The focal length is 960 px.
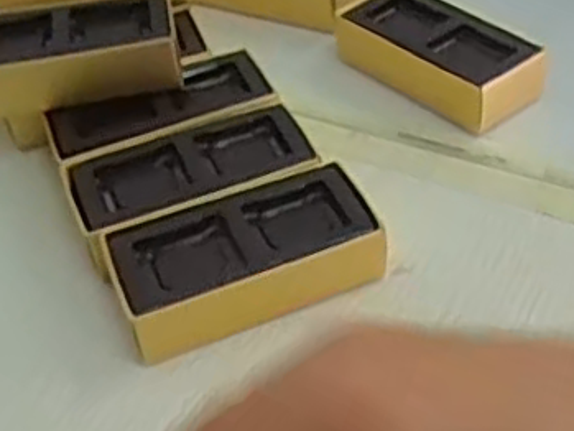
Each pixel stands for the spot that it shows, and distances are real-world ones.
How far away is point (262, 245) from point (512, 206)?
0.426ft

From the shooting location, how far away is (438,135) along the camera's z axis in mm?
517

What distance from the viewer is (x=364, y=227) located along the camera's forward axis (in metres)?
0.422

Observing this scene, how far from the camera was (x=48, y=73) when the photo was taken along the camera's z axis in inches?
19.42

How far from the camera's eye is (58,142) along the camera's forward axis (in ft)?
1.599

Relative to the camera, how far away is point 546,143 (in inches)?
19.82

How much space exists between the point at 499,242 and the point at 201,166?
0.148m

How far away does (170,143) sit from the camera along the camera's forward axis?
0.477m

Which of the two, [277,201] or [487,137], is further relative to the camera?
[487,137]

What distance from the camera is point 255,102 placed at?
1.614 ft

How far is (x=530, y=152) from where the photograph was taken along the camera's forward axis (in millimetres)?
496

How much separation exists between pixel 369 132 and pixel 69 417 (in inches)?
8.61

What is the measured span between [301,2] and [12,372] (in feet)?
0.943

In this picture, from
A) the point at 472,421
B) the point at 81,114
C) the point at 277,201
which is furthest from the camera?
the point at 81,114

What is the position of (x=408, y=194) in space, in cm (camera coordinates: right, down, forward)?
(6.0, -1.0, 47.6)

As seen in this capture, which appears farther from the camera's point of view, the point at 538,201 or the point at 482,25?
the point at 482,25

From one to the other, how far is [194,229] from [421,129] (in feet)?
0.504

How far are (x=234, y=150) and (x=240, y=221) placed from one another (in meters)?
0.054

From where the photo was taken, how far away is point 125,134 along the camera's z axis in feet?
1.600

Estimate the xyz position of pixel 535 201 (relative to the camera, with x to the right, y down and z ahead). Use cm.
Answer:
(12.3, -0.7, 47.1)

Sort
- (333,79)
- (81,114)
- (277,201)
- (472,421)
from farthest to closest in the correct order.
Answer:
(333,79)
(81,114)
(277,201)
(472,421)

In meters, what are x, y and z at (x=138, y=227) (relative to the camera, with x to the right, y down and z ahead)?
(-0.065, 0.005, 0.434)

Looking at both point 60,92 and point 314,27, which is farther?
point 314,27
